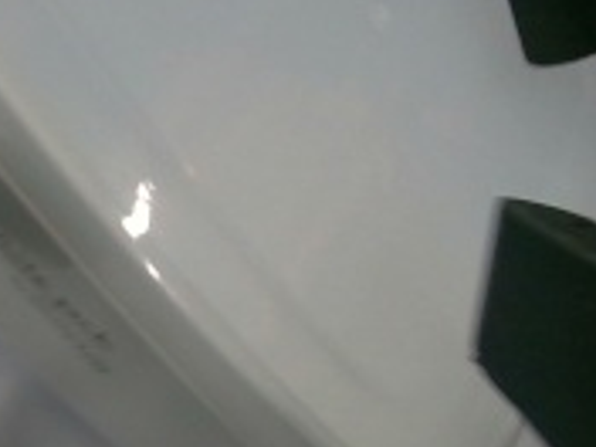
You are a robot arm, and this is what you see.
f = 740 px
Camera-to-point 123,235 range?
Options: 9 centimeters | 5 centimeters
9 centimeters
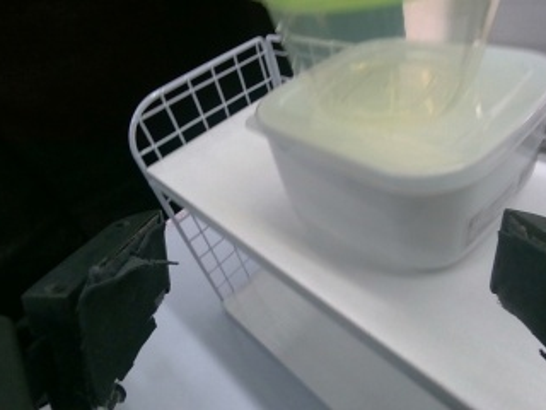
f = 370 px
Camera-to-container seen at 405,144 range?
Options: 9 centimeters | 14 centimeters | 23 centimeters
14 centimeters
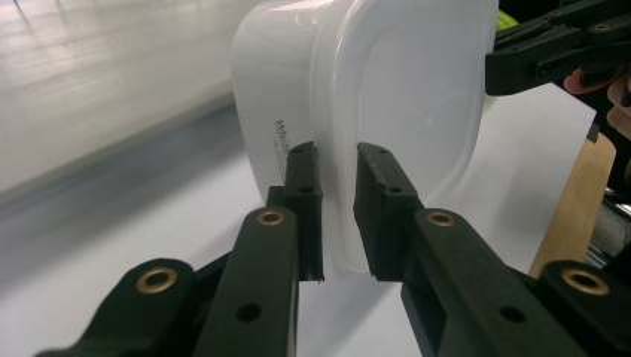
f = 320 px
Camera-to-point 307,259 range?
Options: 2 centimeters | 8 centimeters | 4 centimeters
8 centimeters
